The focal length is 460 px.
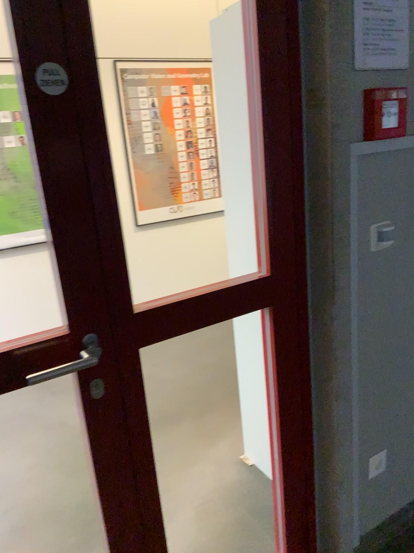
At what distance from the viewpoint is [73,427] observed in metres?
2.53

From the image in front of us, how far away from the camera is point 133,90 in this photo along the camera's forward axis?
3705 mm

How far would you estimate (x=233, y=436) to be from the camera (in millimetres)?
2371

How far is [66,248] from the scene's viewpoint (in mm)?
968

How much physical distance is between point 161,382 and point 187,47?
271cm

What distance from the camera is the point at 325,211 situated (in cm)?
125

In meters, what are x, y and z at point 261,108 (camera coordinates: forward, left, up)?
(1.16, -0.14, 0.41)

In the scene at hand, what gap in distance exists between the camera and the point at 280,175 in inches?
48.0

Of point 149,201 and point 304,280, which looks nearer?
point 304,280

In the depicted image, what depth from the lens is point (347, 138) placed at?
1.24 metres

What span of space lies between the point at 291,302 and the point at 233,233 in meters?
0.59

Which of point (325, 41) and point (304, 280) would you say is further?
point (304, 280)

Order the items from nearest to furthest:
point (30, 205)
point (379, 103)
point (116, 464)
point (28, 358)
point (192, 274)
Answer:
1. point (28, 358)
2. point (116, 464)
3. point (379, 103)
4. point (30, 205)
5. point (192, 274)

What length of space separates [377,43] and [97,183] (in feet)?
2.86

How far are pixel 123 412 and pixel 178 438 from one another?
138 cm

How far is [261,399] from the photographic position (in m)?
1.83

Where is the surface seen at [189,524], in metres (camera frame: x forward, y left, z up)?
(1.85, 0.07, -1.02)

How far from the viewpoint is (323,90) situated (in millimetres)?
1174

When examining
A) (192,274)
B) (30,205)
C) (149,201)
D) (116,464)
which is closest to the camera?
(116,464)

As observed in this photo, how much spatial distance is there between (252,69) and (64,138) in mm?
516

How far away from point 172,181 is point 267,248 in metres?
2.92

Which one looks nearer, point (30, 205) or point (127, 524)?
point (127, 524)

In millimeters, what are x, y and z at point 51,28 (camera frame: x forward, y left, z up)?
(872, 293, 459)
